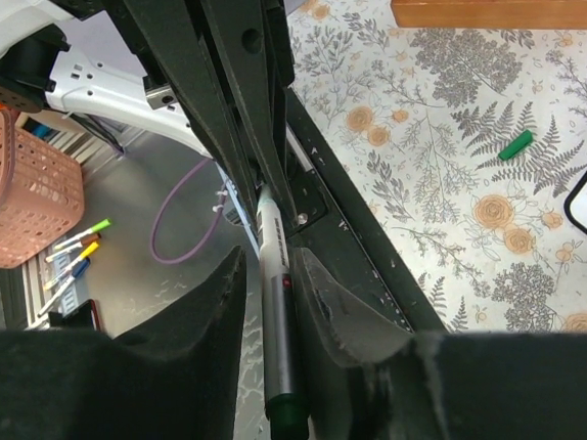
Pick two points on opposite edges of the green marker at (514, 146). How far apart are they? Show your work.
Real size ≈ 4.3 cm
Edges: (501, 159), (531, 133)
Size in the image = sqrt((531 - 501)^2 + (159 - 133)^2) = 40 px
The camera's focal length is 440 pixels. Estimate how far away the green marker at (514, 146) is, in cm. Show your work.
Distance from the camera = focal length * real size / size in the image = 440 * 4.3 / 40 = 47.3 cm
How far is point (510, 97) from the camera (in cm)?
52.6
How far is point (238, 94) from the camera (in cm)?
17.8
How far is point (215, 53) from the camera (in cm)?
17.7
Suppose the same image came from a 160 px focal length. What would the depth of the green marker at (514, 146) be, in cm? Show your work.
Distance from the camera = focal length * real size / size in the image = 160 * 4.3 / 40 = 17.2 cm
